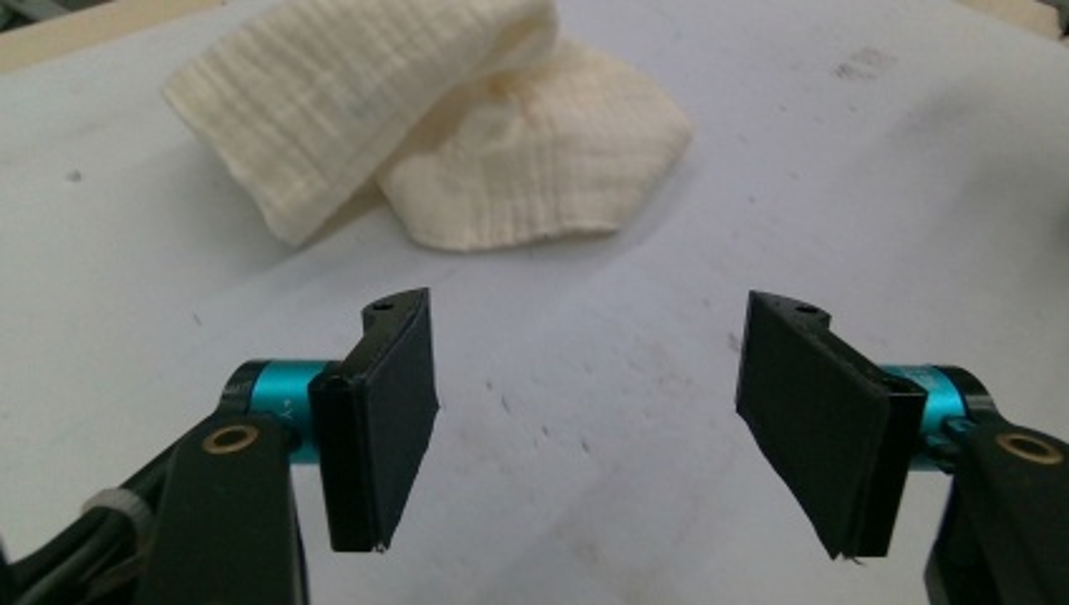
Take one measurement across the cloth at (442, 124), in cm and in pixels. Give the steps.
Actual span ≈ 20.5 cm
Edge pixels: (190, 124), (689, 124)
Apparent span = 689 - 190 = 499 px
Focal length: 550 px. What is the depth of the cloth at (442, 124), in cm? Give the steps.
Depth = focal length × actual span / apparent span = 550 × 20.5 / 499 = 22.6 cm
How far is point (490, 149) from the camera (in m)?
0.232
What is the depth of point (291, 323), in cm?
19.9
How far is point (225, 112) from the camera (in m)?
0.193
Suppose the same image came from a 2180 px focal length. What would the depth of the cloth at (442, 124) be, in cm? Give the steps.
Depth = focal length × actual span / apparent span = 2180 × 20.5 / 499 = 89.6 cm
